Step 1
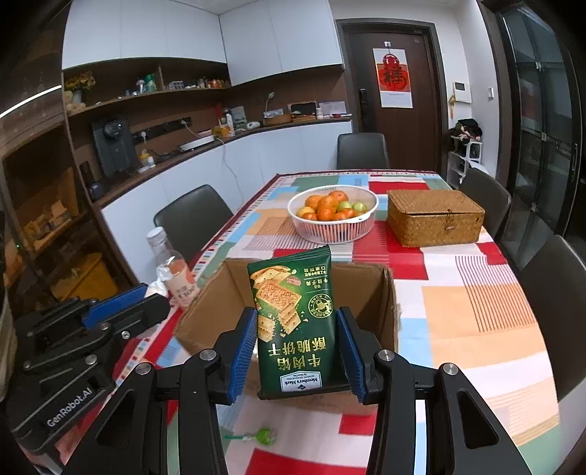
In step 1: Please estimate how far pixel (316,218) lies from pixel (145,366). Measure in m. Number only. 0.538
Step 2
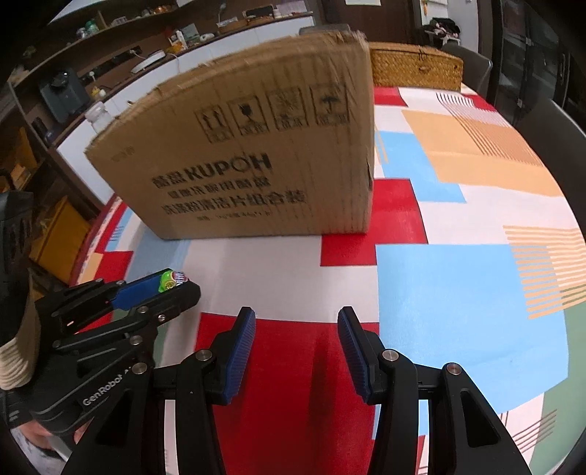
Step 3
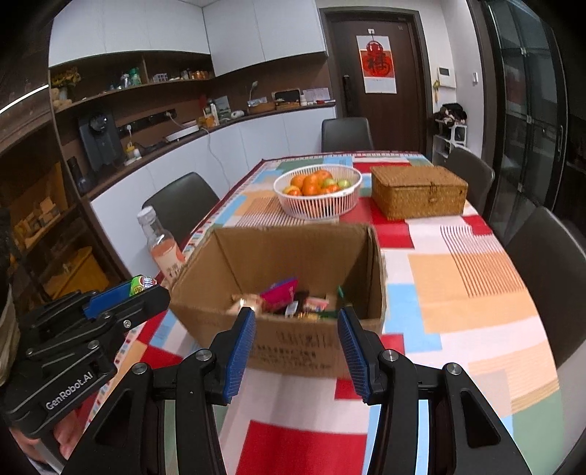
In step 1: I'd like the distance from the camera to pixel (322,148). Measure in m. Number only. 1.841
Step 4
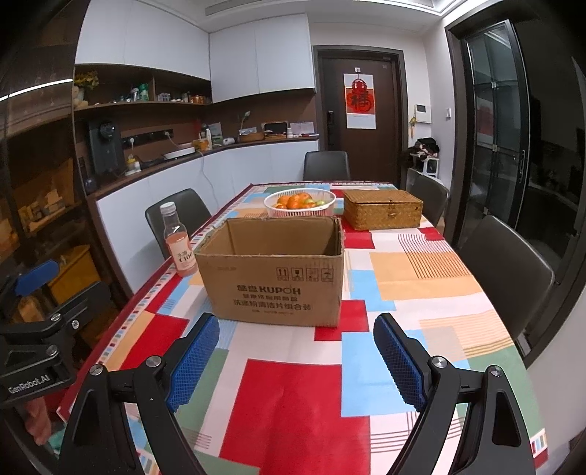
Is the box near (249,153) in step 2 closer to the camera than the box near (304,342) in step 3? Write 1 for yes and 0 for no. 1
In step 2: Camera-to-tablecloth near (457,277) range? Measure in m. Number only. 0.154
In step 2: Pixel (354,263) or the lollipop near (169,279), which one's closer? lollipop near (169,279)
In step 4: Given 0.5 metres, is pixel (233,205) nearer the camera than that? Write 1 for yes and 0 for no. 0
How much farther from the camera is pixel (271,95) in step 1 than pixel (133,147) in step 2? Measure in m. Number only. 1.701
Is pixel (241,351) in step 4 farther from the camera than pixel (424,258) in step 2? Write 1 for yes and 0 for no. 1
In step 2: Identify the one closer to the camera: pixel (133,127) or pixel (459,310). pixel (133,127)
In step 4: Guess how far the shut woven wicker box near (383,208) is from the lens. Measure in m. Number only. 0.671
